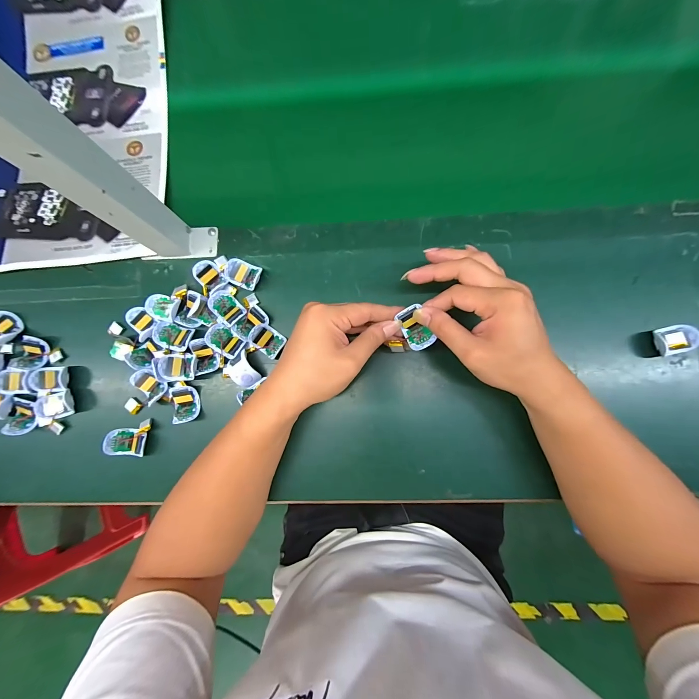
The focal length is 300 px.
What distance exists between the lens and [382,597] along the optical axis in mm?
285

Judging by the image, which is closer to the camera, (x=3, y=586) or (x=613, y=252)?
(x=613, y=252)

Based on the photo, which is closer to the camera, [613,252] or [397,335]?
[397,335]

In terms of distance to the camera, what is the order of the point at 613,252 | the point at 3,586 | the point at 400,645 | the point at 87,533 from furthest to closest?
the point at 87,533 → the point at 3,586 → the point at 613,252 → the point at 400,645

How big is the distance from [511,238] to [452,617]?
393 mm

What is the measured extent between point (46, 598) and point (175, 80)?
1722 millimetres

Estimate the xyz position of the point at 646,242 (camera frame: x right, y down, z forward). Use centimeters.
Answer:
(34.2, -12.3, 34.1)

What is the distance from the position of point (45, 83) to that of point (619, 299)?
2.670ft

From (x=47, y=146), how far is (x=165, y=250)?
15.4 cm

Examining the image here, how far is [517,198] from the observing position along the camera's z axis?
0.793 metres

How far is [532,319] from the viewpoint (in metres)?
0.239

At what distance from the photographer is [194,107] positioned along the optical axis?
1.425 feet

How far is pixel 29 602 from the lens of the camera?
1.097 metres

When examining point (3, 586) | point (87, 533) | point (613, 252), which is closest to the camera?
point (613, 252)

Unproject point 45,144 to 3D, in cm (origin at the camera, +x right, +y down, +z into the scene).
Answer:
(-20.5, -13.8, 19.9)

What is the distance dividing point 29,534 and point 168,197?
137.6 centimetres

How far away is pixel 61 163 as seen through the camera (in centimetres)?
21.1

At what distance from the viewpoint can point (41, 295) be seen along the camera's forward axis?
376 mm

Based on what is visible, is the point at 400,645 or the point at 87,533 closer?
the point at 400,645

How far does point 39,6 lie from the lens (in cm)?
42.5

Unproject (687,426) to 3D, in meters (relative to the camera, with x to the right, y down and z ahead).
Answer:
(0.377, 0.086, 0.330)

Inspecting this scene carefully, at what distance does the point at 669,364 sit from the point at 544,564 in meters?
1.070

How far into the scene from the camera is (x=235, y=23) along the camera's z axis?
0.454 meters
